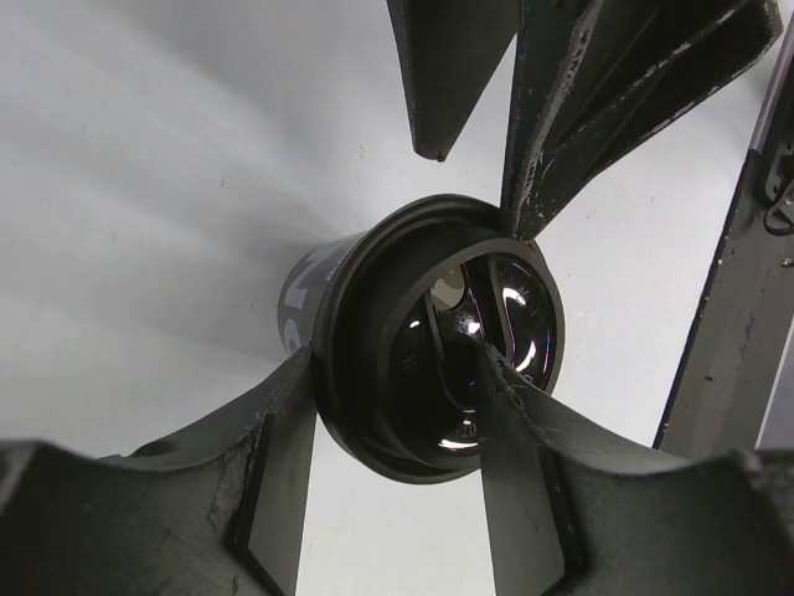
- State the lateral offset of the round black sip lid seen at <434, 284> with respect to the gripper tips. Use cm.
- right 1.1 centimetres
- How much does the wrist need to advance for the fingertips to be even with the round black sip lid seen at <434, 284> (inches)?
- 0.4 inches
